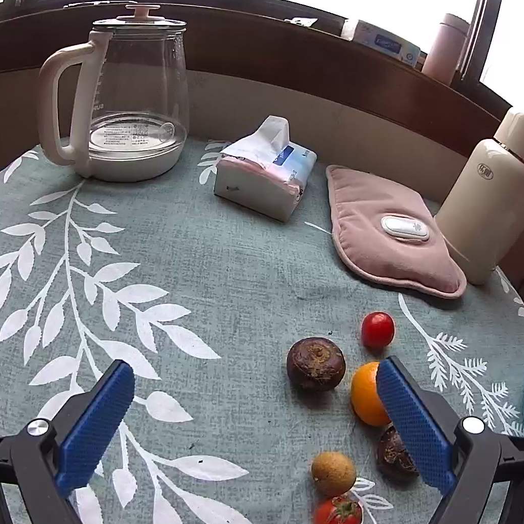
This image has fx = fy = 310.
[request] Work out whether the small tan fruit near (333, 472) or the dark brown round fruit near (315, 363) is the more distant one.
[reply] The dark brown round fruit is deeper.
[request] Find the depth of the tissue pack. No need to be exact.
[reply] The tissue pack sits about 316 mm away.
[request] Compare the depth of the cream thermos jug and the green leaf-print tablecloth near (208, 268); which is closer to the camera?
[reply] That's the green leaf-print tablecloth.
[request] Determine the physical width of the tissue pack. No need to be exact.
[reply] About 99 mm, judging by the image.
